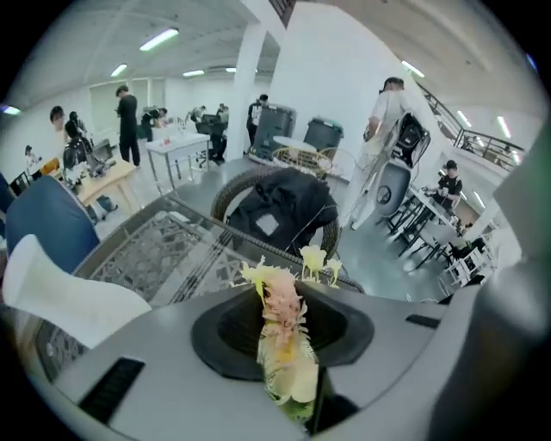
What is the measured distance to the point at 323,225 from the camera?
1.925 ft

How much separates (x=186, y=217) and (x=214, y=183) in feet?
5.176

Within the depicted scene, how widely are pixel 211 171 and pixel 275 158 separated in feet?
4.191

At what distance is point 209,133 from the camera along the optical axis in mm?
1911

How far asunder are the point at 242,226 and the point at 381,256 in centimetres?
175.9

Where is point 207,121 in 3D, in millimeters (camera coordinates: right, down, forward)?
(-1168, -1640, 1720)

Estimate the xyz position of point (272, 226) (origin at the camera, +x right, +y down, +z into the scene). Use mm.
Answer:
(-19, 31, 591)

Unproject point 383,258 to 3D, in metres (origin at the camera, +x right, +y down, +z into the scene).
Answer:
(1.350, 0.501, 1.328)

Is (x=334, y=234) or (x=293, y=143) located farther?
(x=293, y=143)

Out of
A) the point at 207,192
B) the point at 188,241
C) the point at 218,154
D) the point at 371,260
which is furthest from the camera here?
the point at 218,154

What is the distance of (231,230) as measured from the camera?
311mm

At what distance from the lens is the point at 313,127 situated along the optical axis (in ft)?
5.828

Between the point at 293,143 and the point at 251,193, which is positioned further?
the point at 293,143

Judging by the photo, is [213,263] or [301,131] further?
[301,131]

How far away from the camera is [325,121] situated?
1.617 metres

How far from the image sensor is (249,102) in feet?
5.742

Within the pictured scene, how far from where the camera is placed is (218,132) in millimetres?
2007

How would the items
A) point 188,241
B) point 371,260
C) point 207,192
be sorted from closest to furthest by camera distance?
point 188,241 → point 371,260 → point 207,192

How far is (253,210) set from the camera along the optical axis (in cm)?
56.3

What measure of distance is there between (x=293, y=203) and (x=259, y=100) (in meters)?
3.134

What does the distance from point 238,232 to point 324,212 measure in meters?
0.404

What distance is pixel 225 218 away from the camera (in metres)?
0.568

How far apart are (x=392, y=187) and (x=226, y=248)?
247.1cm
